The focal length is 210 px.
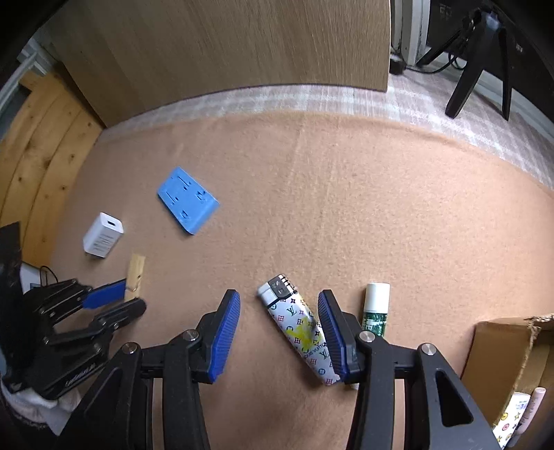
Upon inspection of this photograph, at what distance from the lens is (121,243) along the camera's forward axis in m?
0.201

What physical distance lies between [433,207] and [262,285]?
0.145 m

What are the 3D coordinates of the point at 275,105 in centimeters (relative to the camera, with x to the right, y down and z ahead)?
(-0.3, -14.8, 20.1)

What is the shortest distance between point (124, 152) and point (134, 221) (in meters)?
0.154

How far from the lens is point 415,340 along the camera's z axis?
11.3cm

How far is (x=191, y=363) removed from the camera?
66mm

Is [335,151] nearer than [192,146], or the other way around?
[335,151]

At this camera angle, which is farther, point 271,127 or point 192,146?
point 192,146

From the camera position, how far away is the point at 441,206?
0.131 m

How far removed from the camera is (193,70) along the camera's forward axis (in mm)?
205

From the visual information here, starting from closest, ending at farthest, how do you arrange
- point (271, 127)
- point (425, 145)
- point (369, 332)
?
point (369, 332) → point (425, 145) → point (271, 127)

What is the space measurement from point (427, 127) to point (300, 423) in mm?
285

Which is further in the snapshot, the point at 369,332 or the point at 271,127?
the point at 271,127

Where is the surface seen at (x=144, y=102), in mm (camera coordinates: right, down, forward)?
(-235, -242, 264)

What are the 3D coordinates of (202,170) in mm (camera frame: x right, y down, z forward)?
(-74, -68, 194)

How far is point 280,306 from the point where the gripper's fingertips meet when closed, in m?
0.007

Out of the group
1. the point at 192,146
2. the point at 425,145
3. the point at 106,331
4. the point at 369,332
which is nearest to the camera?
the point at 369,332

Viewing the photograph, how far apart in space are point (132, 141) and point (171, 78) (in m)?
0.118

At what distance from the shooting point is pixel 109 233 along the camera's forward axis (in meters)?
0.187

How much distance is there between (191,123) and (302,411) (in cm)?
31.6

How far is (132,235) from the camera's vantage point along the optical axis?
7.80 inches

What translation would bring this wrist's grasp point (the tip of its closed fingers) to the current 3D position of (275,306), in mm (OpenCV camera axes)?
(-3, 6, 4)

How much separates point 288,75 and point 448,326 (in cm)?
29.2

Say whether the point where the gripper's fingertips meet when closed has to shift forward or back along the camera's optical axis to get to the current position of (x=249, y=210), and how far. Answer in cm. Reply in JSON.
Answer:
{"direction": "forward", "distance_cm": 3.9}

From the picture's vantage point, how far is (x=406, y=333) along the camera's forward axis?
0.382 feet

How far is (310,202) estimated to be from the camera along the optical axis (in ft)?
0.519

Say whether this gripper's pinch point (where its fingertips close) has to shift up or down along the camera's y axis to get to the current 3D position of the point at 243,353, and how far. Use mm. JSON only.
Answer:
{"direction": "down", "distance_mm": 47}
